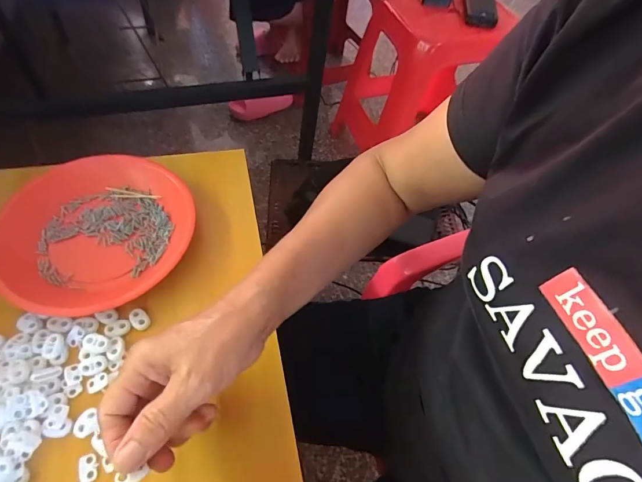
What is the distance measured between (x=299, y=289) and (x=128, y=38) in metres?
1.651

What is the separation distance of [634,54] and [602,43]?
1.6 centimetres

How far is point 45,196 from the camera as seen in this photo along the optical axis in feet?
1.256

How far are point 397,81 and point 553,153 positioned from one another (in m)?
0.792

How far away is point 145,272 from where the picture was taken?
360 millimetres

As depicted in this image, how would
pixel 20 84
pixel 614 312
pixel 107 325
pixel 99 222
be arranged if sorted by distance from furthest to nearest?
pixel 20 84 > pixel 99 222 > pixel 107 325 > pixel 614 312

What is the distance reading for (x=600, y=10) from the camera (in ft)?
0.632

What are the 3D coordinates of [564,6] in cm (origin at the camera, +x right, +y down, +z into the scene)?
(13.1, -12.7, 21.1)

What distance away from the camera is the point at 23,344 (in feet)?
1.007

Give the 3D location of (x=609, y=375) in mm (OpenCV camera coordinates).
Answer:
(134, 63, 184)

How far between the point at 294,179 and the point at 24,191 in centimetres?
46.5

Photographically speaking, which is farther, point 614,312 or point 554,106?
point 554,106

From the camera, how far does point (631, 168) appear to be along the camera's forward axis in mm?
180

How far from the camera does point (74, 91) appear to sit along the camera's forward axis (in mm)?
1216

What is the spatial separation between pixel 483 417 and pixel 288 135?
1138mm

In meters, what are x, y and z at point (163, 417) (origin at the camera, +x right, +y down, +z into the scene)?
(-0.098, 0.109, 0.223)

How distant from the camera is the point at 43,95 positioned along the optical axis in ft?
3.890

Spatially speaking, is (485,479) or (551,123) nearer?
(551,123)

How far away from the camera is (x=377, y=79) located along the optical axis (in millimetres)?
1191

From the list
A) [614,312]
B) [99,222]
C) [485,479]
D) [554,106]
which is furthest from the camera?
[99,222]

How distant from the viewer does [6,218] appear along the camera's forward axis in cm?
34.4

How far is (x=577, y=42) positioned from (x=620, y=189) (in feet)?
0.270

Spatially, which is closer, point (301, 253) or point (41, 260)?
point (301, 253)
